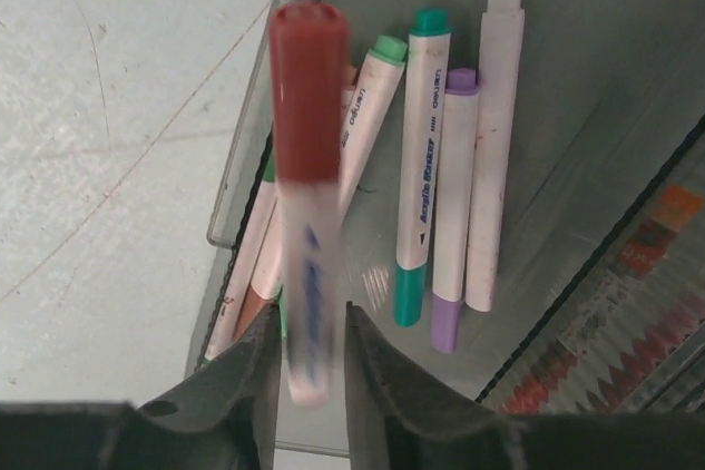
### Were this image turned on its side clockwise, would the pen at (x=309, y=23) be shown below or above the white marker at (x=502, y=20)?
Above

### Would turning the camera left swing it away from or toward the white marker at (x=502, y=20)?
Away from

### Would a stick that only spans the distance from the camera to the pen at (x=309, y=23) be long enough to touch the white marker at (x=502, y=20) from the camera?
No

